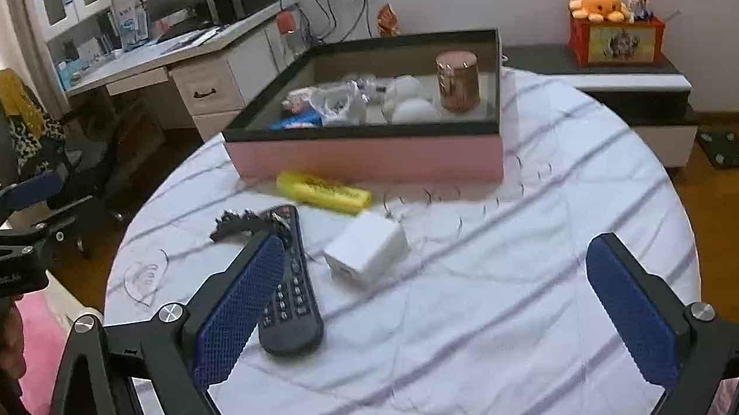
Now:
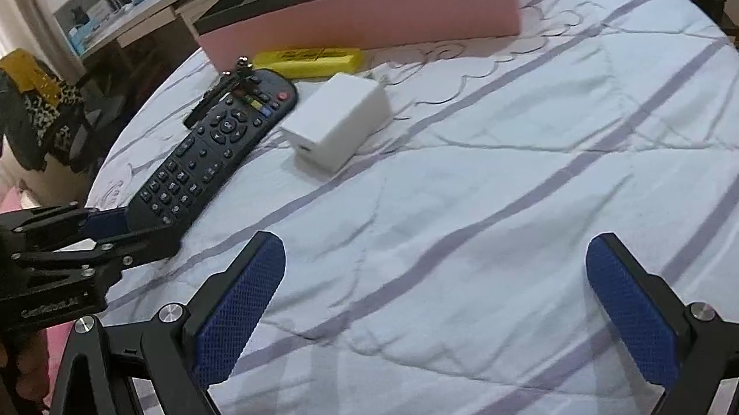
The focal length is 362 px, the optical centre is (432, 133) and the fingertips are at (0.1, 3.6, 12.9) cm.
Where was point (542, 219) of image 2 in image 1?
[515, 328]
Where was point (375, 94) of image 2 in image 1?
[396, 233]
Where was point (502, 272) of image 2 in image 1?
[491, 361]
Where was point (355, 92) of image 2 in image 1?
[380, 230]
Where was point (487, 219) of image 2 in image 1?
[480, 327]
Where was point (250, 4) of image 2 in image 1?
[274, 131]
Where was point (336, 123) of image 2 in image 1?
[370, 255]
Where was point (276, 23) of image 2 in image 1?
[296, 151]
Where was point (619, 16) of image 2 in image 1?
[581, 165]
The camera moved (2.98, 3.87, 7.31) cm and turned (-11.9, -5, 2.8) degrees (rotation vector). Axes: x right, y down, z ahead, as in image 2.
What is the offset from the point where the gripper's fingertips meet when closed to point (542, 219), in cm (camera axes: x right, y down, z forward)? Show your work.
Same point in image 1: (515, 328)
Lens distortion: too large to triangulate
Depth ≈ 12.8 cm
Right of the camera ≈ 4.1 cm
Down from the camera ≈ 3.2 cm
Offset = (right, down, depth) − fingertips = (4.1, 3.2, 12.8) − (0.1, 3.6, 12.9) = (4.0, -0.4, -0.1) cm
Between the fingers? maybe
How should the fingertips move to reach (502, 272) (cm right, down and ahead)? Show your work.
Same point in image 1: (491, 361)
Lens distortion: too large to triangulate
Depth ≈ 11.7 cm
Right of the camera ≈ 2.4 cm
Down from the camera ≈ 4.8 cm
Offset = (right, down, depth) − fingertips = (2.4, 4.8, 11.7) − (0.1, 3.6, 12.9) = (2.3, 1.2, -1.2) cm
Between the fingers? maybe
